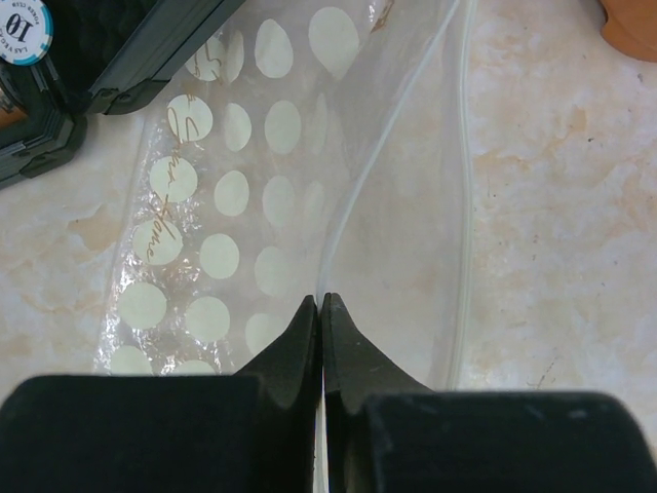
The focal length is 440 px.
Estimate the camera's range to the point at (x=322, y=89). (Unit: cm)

31.2 cm

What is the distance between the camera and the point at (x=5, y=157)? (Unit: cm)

25.4 cm

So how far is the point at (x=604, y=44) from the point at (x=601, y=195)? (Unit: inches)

4.4 in

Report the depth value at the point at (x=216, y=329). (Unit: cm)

30.7 cm

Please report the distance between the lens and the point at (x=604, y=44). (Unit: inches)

12.7 in

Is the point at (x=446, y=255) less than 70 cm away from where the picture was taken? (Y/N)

Y

